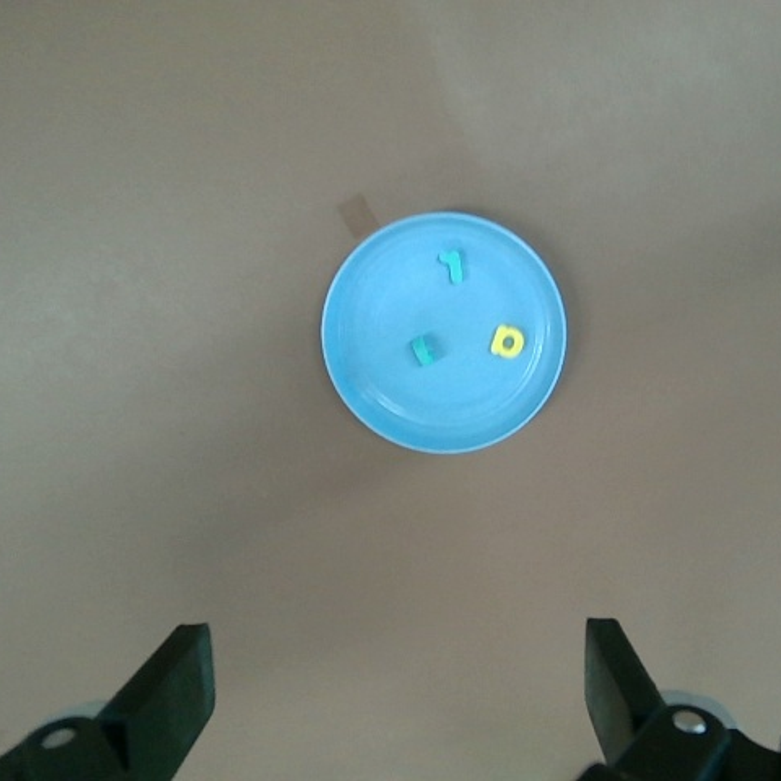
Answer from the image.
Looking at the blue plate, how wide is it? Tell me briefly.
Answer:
Roughly 7.7 in.
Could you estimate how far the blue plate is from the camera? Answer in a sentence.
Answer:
The blue plate sits about 20.6 in away.
